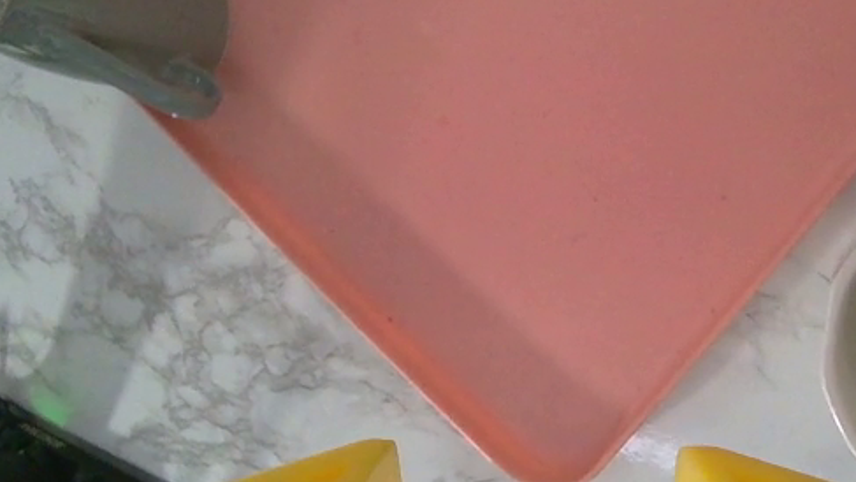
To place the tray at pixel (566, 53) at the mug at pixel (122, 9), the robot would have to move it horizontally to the left in the image.
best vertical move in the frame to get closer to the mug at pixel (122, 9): up
